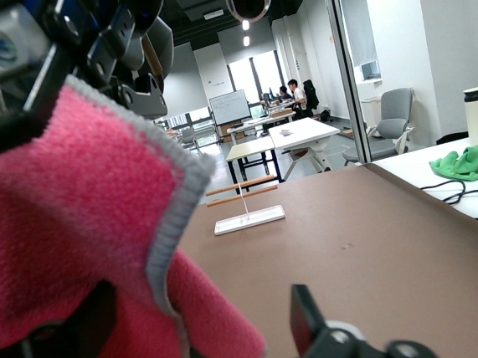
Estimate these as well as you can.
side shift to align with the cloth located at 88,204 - Left by 35 mm
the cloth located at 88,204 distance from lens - 106 mm
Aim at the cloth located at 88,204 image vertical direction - Up
